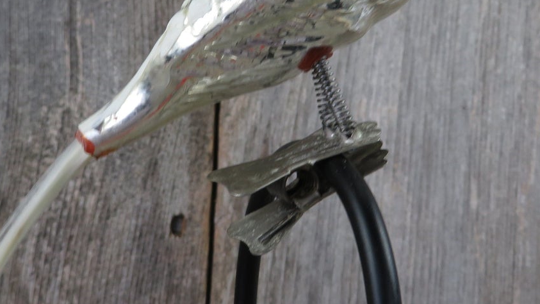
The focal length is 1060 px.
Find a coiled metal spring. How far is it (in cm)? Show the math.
Location: (330, 101)
Endpoints: (316, 61), (346, 138)
Apparent span = sqrt((346 - 316)^2 + (138 - 61)^2) = 83 px
Physical span: about 1.4 cm
Depth = focal length * physical span / apparent span = 1060 * 1.4 / 83 = 17.9 cm
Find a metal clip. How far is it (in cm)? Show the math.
Location: (294, 180)
Endpoints: (228, 228), (378, 126)
Apparent span = sqrt((378 - 228)^2 + (228 - 126)^2) = 181 px
Physical span: about 3.2 cm
Depth = focal length * physical span / apparent span = 1060 * 3.2 / 181 = 18.7 cm
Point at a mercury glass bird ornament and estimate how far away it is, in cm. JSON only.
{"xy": [272, 0], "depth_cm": 16.8}
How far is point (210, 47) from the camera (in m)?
0.171
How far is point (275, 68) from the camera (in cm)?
17.7
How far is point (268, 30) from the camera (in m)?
0.171
